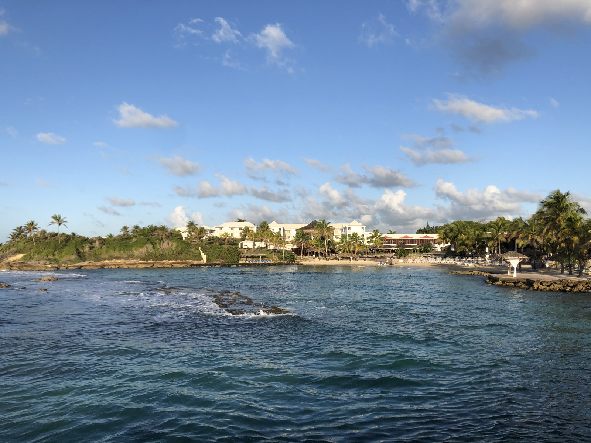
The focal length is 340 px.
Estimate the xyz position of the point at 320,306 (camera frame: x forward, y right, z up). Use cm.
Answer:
(2855, 203, -705)

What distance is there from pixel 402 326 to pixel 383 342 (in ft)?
13.7

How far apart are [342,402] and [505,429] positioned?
4.23 m

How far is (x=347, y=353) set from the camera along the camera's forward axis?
1530 centimetres

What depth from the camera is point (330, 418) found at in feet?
30.9

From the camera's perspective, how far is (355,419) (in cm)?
921

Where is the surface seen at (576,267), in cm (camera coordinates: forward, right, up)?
(5625, 4574, -744)

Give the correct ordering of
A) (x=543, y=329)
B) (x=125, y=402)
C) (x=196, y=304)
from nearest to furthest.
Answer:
(x=125, y=402)
(x=543, y=329)
(x=196, y=304)

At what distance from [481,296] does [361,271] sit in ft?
127

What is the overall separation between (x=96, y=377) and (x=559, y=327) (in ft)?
78.3

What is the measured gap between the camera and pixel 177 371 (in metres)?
13.1

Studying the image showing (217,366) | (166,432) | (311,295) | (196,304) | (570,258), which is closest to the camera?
(166,432)

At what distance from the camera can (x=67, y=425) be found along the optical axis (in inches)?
366

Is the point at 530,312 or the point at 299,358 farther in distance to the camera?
the point at 530,312

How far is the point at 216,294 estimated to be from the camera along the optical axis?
36438 millimetres

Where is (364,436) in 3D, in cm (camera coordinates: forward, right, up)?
(826, 164, -516)

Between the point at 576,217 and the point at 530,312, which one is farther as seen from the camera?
the point at 576,217

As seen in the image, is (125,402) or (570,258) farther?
(570,258)

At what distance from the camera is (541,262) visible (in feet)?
207

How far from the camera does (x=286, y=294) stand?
1435 inches

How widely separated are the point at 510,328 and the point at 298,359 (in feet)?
44.2

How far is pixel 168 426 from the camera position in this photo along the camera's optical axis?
8992mm

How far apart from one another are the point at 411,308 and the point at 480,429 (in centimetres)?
1978
